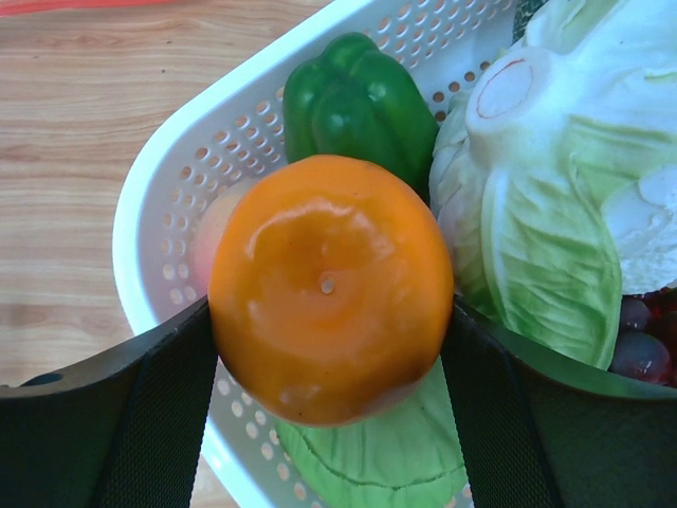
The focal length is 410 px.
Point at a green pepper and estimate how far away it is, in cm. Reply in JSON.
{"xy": [353, 105], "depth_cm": 15.7}
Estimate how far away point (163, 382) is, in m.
0.097
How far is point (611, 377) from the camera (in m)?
0.078
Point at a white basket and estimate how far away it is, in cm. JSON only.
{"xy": [224, 137], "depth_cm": 18.8}
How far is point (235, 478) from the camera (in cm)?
16.1
